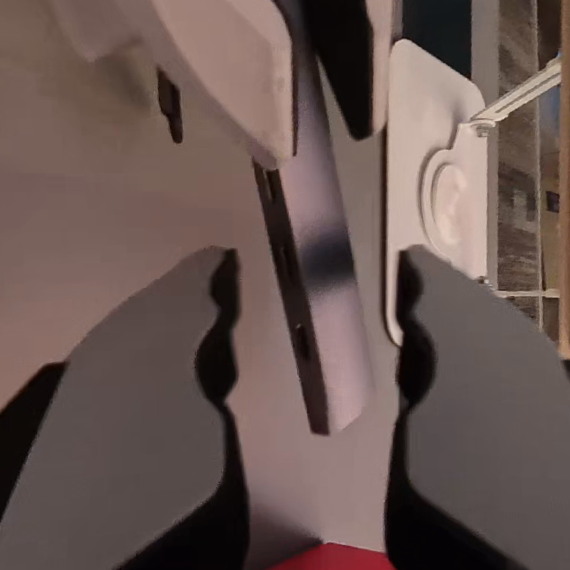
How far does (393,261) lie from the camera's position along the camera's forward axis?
41.2 centimetres

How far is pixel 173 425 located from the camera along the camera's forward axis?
0.08 m

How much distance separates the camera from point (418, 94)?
43.9 centimetres

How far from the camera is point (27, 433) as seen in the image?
0.274 ft

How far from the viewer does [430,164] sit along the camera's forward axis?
17.45 inches

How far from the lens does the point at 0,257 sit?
224mm

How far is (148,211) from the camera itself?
0.27m
